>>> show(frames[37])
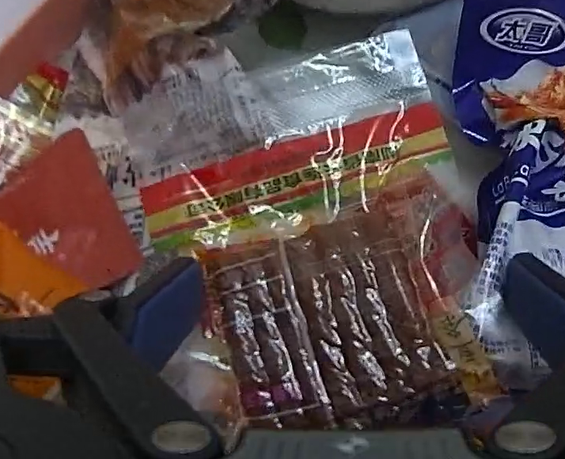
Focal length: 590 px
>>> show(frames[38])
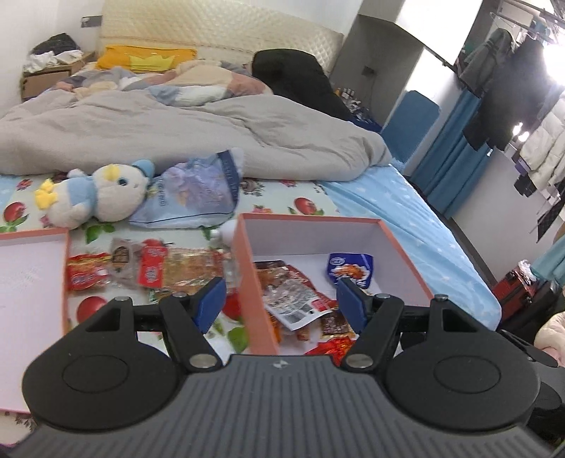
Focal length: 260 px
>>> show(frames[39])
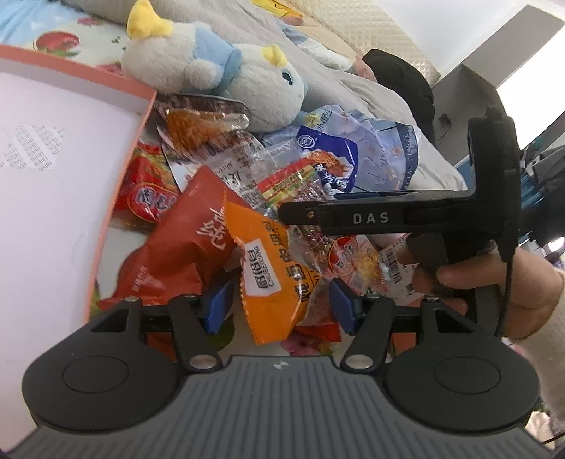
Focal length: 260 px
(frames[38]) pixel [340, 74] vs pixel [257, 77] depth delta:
74 centimeters
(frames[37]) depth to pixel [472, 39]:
19 centimeters
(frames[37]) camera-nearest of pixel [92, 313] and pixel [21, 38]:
pixel [92, 313]
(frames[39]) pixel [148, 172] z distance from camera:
17 centimeters
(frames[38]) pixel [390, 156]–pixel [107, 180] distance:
110 centimeters
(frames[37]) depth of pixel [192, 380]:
16 centimeters
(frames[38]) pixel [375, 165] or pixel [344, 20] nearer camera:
pixel [375, 165]
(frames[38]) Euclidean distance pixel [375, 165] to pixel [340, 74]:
133 centimeters
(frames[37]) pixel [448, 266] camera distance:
16 centimeters
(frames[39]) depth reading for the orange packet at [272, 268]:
14 centimeters
